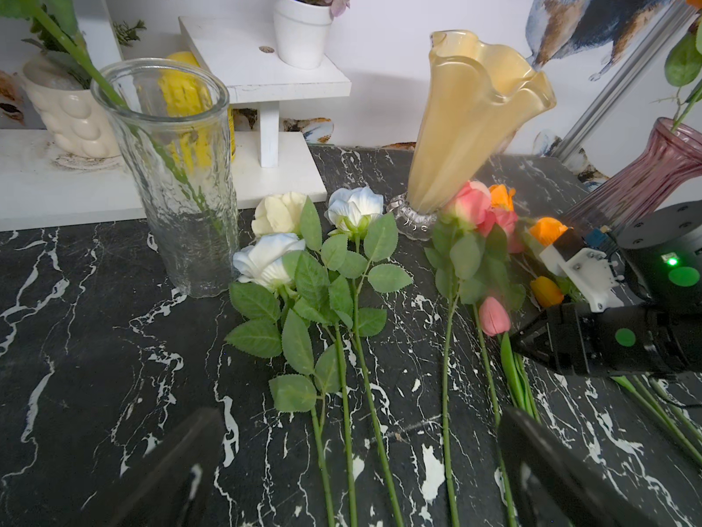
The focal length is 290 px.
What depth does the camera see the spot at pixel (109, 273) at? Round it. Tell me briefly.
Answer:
It's roughly 0.32 m from the lens.
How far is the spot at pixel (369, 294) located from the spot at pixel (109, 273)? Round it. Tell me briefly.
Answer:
approx 0.29 m
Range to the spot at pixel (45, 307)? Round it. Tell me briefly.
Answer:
The depth is 0.29 m.
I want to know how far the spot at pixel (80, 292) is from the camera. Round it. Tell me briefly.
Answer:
It's roughly 0.31 m from the lens.
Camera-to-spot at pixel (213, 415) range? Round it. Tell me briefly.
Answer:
Maybe 0.09 m.
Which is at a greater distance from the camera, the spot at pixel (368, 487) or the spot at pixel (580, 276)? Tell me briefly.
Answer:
That's the spot at pixel (580, 276).
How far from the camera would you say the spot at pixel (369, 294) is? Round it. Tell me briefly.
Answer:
0.38 m from the camera.
